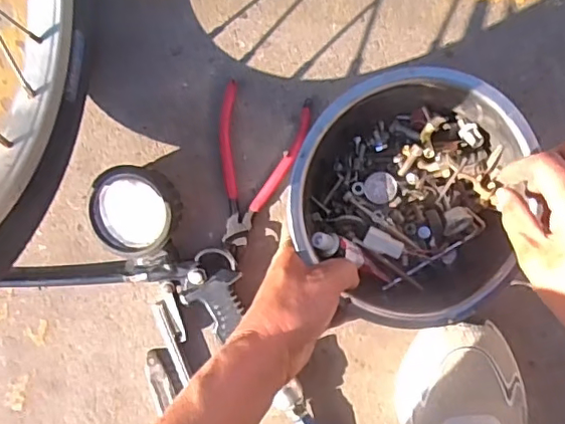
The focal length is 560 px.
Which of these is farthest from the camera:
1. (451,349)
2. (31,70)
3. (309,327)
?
(451,349)

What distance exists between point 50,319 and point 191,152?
0.19 metres

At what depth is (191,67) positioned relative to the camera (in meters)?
0.48

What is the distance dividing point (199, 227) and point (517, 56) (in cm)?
30.7

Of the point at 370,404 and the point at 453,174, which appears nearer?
the point at 453,174

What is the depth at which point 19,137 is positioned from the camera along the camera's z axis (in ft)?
1.30

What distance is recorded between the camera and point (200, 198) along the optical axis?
19.11 inches

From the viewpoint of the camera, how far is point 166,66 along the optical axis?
0.48 metres

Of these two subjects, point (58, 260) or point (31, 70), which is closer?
point (31, 70)

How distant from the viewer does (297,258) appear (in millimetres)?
397

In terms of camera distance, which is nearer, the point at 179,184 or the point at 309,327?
the point at 309,327

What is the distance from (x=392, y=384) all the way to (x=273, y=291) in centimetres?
19.2

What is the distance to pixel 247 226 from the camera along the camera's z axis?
48.1 cm

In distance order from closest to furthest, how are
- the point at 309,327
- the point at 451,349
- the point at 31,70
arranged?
the point at 309,327
the point at 31,70
the point at 451,349

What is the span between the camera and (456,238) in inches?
18.18

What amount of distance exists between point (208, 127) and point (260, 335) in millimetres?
203

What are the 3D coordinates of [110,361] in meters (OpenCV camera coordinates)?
(-0.152, 0.132, 0.496)

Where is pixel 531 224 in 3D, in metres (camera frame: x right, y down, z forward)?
(0.162, 0.008, 0.367)

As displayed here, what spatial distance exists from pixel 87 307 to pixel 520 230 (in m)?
0.35

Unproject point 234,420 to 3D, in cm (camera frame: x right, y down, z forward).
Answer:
(-2.8, 12.4, 33.6)

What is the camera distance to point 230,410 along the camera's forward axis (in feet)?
1.09

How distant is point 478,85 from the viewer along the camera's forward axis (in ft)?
1.30

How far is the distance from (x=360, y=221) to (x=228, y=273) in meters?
0.12
